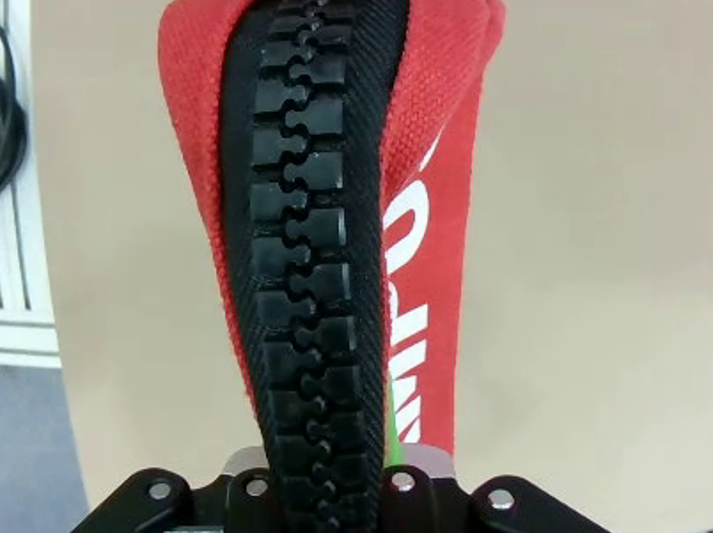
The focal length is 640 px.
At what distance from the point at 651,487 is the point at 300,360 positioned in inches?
20.34

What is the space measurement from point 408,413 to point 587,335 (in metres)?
0.323

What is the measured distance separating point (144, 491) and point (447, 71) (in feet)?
0.283

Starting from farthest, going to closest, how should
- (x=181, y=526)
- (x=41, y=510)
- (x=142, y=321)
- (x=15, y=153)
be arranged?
(x=41, y=510) > (x=15, y=153) > (x=142, y=321) > (x=181, y=526)

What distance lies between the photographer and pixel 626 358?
448 millimetres

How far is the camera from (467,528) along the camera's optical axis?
0.333 feet

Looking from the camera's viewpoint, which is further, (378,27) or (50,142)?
(50,142)

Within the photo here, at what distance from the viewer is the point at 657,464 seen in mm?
485

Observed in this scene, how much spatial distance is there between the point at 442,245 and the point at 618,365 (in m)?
0.368

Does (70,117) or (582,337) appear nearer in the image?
(70,117)

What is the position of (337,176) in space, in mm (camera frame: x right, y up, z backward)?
(-2, 11, -78)

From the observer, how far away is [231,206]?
0.086m

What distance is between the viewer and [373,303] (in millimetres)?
84

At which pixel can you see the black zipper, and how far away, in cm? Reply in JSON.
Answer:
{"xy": [314, 326], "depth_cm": 8.3}

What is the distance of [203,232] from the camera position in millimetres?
403

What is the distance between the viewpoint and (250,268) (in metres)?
0.083

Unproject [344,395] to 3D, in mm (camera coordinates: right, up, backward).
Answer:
(-2, -18, -86)

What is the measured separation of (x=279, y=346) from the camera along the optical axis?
0.084 metres
